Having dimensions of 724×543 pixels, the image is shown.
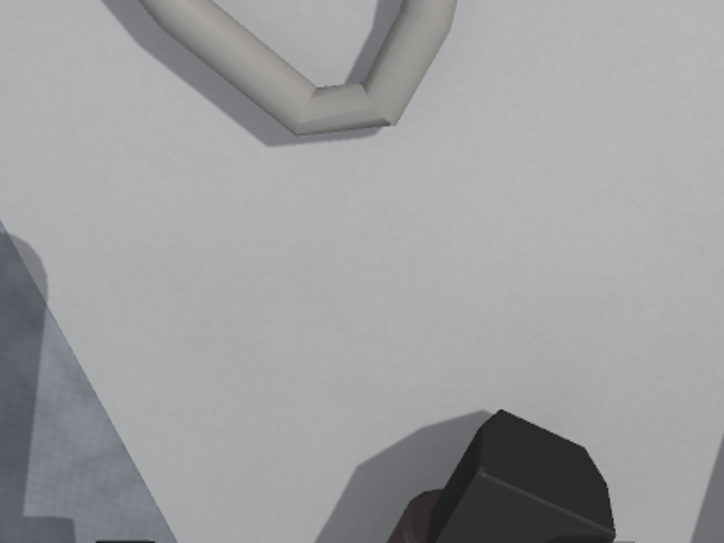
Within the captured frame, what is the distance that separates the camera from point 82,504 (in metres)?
0.105

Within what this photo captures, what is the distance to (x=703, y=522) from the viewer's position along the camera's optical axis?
0.094 metres

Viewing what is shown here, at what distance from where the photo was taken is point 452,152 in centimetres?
8.3

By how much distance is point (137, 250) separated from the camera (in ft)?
0.303

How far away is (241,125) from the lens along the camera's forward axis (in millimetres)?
86

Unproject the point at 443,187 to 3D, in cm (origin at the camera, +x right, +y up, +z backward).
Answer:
(0.8, 0.8, -8.5)

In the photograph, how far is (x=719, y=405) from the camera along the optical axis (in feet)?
0.290

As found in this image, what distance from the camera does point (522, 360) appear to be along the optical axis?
0.295ft

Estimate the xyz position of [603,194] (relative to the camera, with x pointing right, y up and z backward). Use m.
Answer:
(0.023, 0.007, -0.082)

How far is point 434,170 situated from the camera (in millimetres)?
84

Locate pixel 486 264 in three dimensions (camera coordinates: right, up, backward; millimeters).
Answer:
(12, 1, -87)

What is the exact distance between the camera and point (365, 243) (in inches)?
3.47
